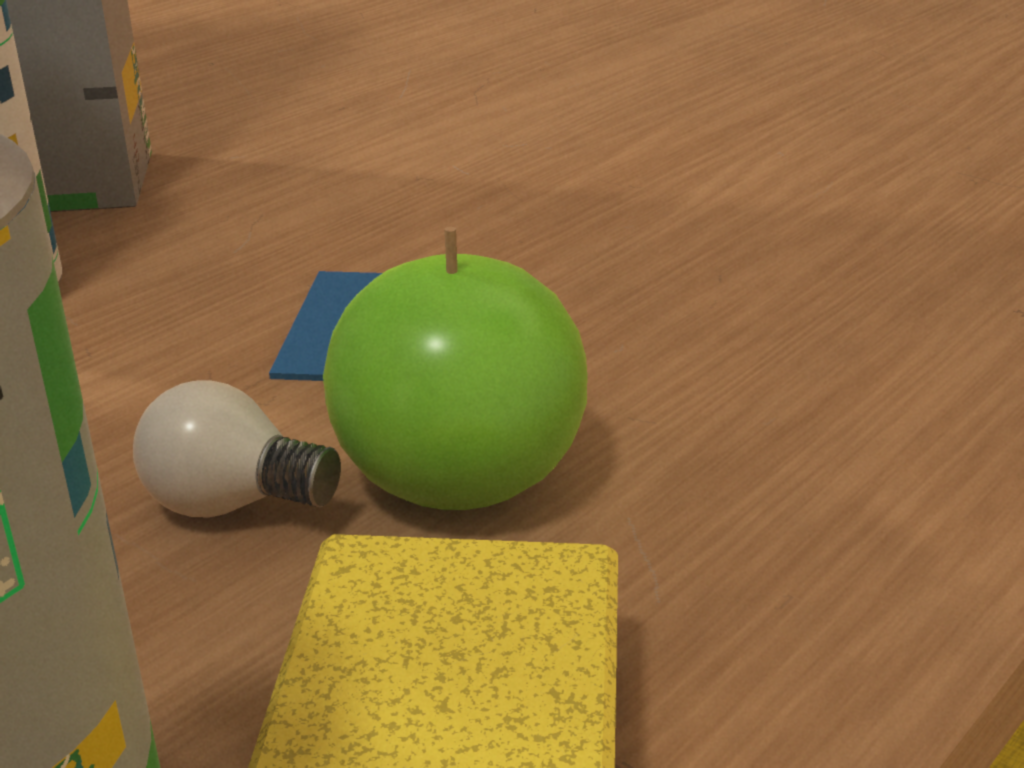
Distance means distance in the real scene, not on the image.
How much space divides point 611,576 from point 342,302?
175 mm

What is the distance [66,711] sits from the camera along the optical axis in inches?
6.28

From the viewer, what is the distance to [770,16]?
0.661 m

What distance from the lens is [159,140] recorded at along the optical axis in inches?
20.54

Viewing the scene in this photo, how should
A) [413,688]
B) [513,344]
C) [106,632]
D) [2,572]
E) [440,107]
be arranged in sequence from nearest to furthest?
[2,572] < [106,632] < [413,688] < [513,344] < [440,107]

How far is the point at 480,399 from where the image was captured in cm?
27.6

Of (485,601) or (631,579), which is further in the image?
(631,579)

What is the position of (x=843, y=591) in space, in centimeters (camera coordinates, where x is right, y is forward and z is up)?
(7.1, 28.3, -4.4)

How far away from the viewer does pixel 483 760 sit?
208 mm

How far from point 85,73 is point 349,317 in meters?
0.200

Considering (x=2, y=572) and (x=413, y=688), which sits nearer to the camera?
(x=2, y=572)

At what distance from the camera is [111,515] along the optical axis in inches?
12.18

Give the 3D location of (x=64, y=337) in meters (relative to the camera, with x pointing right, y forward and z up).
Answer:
(-0.052, 0.152, 0.005)

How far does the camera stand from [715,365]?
0.365 metres

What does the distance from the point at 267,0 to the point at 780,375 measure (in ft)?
1.451

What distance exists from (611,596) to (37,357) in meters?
0.128

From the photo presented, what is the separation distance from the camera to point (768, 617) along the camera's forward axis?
0.276 meters
